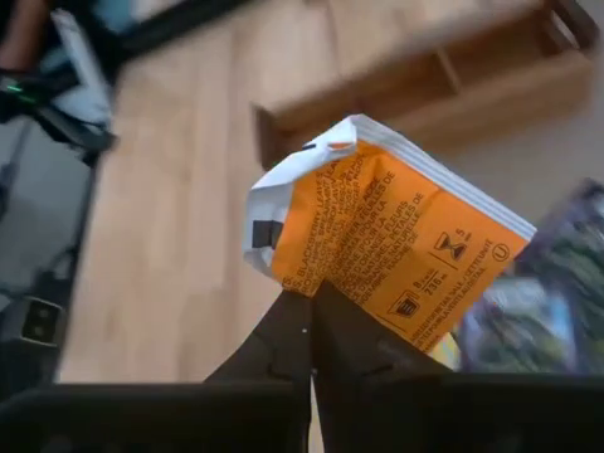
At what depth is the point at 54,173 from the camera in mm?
2146

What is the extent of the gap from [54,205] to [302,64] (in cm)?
199.1

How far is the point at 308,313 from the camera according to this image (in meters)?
0.08

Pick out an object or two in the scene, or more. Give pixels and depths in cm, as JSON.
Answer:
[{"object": "orange-and-white sachet", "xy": [391, 246], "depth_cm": 10.7}, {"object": "bench", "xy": [171, 227], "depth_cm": 42.6}]

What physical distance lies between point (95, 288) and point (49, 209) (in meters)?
1.91

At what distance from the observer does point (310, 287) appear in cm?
9.5

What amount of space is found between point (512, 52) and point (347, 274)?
0.33 m

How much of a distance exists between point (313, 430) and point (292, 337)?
0.801 ft

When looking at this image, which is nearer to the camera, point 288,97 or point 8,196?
point 288,97

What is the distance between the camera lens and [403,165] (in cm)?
10.3

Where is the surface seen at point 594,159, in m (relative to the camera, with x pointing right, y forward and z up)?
(0.203, 0.300, 0.047)

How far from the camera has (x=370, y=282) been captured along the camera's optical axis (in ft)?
0.35

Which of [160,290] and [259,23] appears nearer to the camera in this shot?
[160,290]

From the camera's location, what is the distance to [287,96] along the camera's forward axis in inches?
17.76

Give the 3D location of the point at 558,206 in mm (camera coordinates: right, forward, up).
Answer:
(175, 295, 13)

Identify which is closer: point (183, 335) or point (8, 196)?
point (183, 335)

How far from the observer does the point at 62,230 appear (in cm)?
186.2

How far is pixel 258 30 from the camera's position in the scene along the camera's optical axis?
532mm
